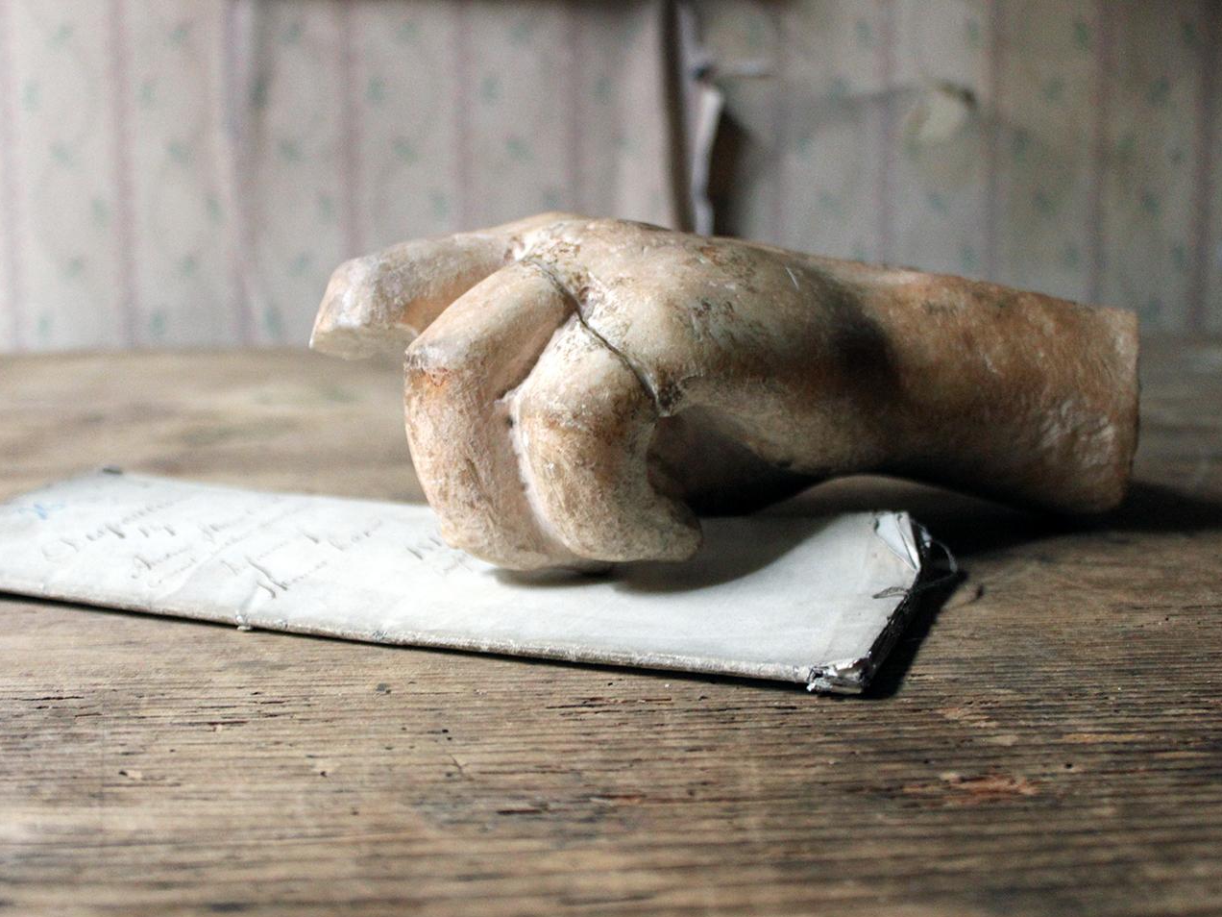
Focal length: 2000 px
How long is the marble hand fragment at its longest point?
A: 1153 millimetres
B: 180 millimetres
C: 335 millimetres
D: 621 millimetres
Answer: B
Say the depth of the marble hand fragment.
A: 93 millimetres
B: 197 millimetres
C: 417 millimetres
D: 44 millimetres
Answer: C
